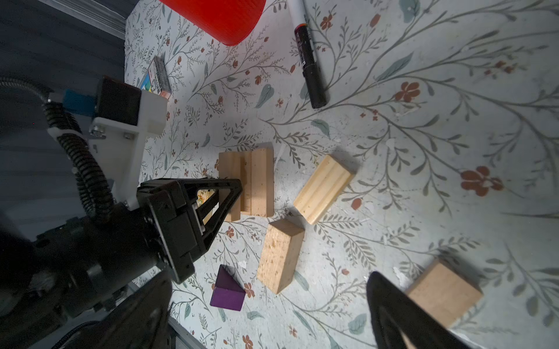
Suppose the gripper picks items starting from the bottom of the frame and working up. Which of the purple block seen at (228, 297) or the grooved block seen at (330, 177) does it pick second?
Answer:
the grooved block
In the camera's view, which way, right or left, should the grooved block seen at (330, 177) be pushed to move it toward the gripper?
Answer:
left
If this image had been mistakenly mirrored left-to-right, on which side of the grooved block seen at (330, 177) would the purple block seen at (228, 297) appear, right or left?
Answer:
right
